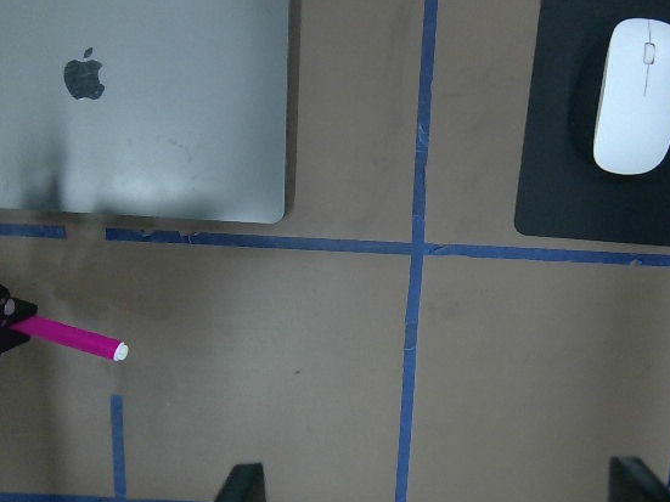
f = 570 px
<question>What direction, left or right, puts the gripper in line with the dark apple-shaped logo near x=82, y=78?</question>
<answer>left</answer>
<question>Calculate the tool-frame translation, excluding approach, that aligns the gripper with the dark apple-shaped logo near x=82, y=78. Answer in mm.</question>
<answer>left 245; up 171</answer>
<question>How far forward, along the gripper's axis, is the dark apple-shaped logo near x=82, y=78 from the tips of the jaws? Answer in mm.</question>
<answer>283</answer>
